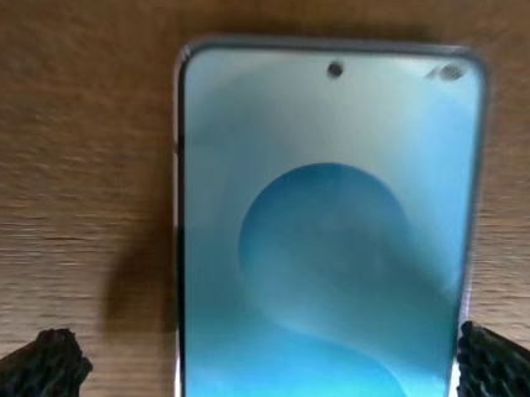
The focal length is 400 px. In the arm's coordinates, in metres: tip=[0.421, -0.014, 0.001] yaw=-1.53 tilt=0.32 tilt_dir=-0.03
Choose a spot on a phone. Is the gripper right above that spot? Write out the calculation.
Phone: pixel (330, 128)
Going straight down, the gripper lands at: (270, 341)
Gap right in the picture ≈ 0.013 m
Gap up in the picture ≈ 0.053 m
Picture right, in the arm's axes = (cos(yaw), sin(yaw)) = (cos(-1.53), sin(-1.53)) = (0.041, -0.999)
Picture up, in the arm's axes = (-sin(yaw), cos(yaw)) = (0.999, 0.041)
Move = gap right × picture right + gap up × picture up = 0.013 × (0.041, -0.999) + 0.053 × (0.999, 0.041) = (0.053, -0.011) m
New position = tip + move = (0.421, -0.014) + (0.053, -0.011) = (0.474, -0.025) m
Length of the move = √(0.053² + (-0.011)²) = 0.054 m
Lined up (within 0.02 m)? 0.054 ≥ 0.02, so no
